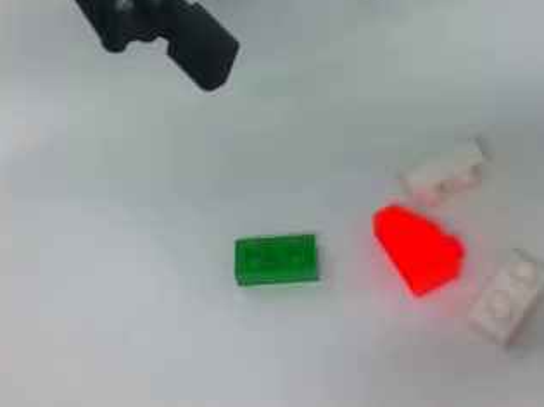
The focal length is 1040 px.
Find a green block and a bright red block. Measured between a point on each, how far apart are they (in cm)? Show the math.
Green block: pixel (278, 259), depth ~ 39.5 cm
Bright red block: pixel (420, 249), depth ~ 38.6 cm
Offset across the image ~ 5.2 cm
Depth offset = 39.5 - 38.6 = 0.9 cm
Total distance = sqrt(offset across the image**2 + depth offset**2) = sqrt(5.2**2 + 0.9**2) = 5.3 cm
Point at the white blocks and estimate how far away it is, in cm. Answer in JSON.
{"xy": [441, 173], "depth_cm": 40.6}
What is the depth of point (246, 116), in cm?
44.9
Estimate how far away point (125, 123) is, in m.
0.456
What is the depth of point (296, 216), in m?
0.416
